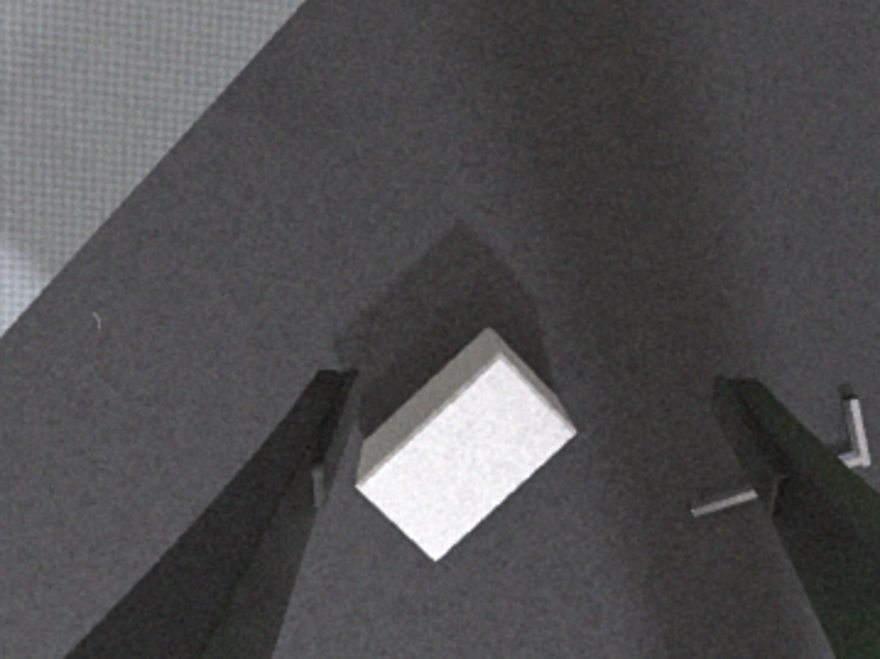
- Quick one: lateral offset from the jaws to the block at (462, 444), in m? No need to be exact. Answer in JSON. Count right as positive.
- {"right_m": -0.02}
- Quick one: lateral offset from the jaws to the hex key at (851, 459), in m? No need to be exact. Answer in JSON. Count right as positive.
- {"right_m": 0.13}
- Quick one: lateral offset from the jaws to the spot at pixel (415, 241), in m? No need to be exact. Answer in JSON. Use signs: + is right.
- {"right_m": -0.04}
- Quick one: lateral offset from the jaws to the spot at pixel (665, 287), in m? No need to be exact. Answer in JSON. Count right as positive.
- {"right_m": 0.05}
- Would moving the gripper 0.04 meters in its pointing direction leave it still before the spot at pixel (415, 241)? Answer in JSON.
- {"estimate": true}
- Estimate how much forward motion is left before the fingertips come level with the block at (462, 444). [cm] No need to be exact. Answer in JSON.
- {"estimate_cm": 5}
